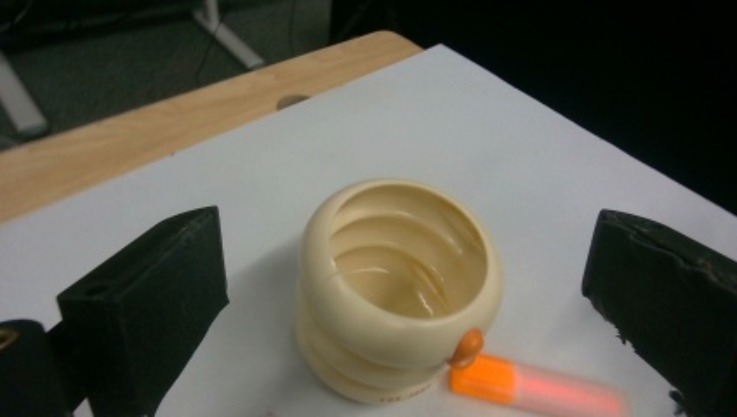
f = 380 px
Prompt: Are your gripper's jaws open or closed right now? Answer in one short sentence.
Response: The gripper's jaws are open.

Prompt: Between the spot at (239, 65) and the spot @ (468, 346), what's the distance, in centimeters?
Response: about 156.7 centimeters

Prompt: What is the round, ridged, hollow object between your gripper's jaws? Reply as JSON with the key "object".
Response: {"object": "cup"}

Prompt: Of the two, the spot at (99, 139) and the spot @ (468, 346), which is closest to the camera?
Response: the spot @ (468, 346)

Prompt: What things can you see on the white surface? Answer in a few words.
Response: A cream cup and an orange and pink stick-shaped object.

